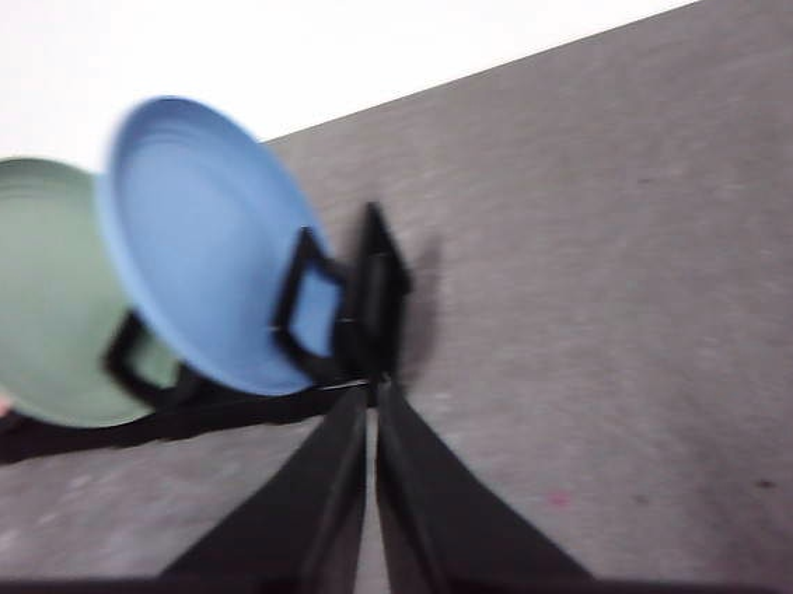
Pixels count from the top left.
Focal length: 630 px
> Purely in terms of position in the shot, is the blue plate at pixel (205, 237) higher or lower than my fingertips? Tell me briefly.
The blue plate at pixel (205, 237) is higher in the shot.
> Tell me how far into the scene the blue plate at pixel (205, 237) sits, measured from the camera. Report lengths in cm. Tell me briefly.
I'd estimate 40.6 cm.
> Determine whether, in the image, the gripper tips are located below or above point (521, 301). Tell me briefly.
In the image, the gripper tips are below point (521, 301).
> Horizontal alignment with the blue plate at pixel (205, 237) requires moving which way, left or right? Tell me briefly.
I'd say left.
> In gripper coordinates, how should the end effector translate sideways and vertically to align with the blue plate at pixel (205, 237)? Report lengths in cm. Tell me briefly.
You'd move 10.5 cm left and 6.4 cm down.
